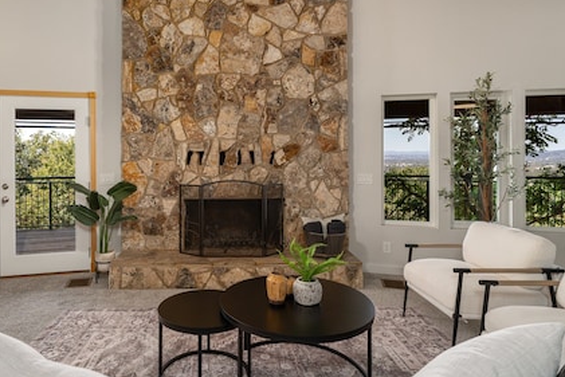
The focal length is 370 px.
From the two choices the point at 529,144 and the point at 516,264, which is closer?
the point at 516,264

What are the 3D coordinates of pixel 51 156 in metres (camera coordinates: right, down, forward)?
(-2.75, -0.38, 4.12)

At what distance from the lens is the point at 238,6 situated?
4301 mm

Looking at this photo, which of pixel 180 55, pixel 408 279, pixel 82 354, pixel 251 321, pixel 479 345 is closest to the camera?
pixel 479 345

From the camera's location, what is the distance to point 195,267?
154 inches

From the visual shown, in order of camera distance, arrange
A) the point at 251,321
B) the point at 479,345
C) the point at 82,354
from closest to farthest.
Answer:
the point at 479,345
the point at 251,321
the point at 82,354

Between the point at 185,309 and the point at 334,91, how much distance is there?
3.14 metres

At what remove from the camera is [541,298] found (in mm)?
2943

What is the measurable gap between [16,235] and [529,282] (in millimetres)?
4817

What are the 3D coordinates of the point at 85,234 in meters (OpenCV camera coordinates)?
(-2.39, 0.55, 4.32)

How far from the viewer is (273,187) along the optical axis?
14.9 ft

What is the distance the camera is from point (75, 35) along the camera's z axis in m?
4.04

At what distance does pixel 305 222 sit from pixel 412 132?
1733 mm

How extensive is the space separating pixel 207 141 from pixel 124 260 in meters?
1.63

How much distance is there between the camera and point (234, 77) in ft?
14.4

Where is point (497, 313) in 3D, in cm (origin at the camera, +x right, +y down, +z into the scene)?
(127, 74, 256)

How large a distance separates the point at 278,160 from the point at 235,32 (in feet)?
5.34

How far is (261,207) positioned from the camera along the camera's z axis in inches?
177

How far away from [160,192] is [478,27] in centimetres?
415

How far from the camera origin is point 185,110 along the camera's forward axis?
14.2 feet

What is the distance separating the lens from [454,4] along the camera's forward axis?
444cm

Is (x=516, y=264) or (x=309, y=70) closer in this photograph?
(x=516, y=264)
